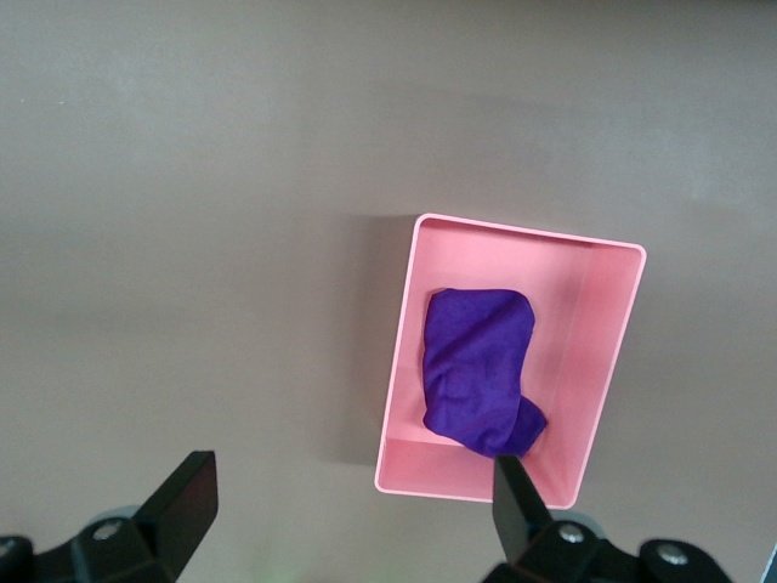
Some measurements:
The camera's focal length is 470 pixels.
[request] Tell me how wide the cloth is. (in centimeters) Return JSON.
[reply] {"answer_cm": 12.4}
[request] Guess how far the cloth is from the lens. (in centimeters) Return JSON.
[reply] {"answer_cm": 58.5}
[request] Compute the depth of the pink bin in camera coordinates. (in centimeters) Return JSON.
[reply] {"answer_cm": 53.9}
